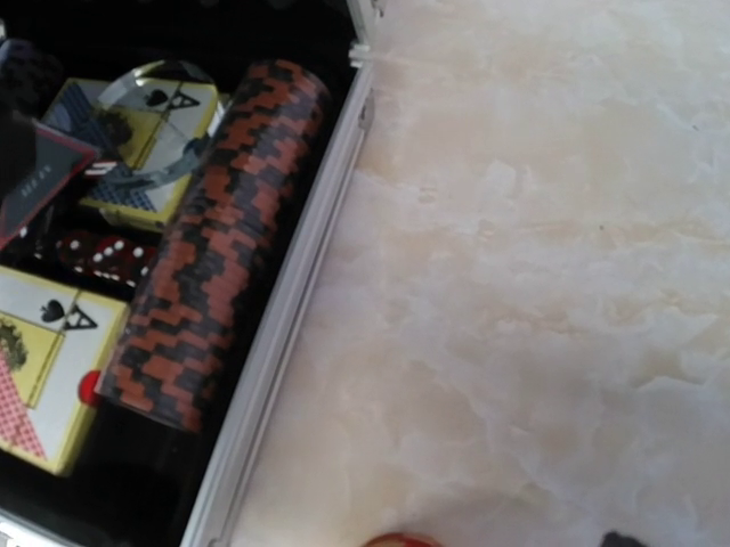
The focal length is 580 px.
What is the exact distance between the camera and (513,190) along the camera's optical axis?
0.231 m

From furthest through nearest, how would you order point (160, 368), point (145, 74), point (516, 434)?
point (145, 74) → point (516, 434) → point (160, 368)

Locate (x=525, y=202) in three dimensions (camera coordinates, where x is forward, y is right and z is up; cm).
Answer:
(22.9, 6.7, 2.9)

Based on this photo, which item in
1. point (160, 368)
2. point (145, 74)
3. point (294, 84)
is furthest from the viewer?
point (145, 74)

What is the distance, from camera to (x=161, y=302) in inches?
6.94

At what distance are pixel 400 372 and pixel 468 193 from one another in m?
0.079

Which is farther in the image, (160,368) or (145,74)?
(145,74)

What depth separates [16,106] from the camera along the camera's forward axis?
237 millimetres

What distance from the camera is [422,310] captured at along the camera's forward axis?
0.214m

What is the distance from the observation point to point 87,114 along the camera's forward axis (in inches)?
9.46

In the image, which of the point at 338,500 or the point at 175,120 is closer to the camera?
the point at 338,500

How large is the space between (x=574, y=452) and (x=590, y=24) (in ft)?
0.681

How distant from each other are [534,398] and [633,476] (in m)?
0.044

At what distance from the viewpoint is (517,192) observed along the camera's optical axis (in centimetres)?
23.1

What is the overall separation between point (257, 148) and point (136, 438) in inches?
4.23

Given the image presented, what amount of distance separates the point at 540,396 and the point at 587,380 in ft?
0.061

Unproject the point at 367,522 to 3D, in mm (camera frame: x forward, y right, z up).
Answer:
(184, 3, -83)

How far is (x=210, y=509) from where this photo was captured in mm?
162

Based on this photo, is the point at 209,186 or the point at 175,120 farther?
the point at 175,120

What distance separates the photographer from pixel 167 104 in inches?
9.09

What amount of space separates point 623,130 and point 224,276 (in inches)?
7.09

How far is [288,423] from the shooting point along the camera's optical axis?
0.661 ft

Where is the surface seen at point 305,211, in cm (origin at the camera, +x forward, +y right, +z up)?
(19.8, -1.9, 2.1)
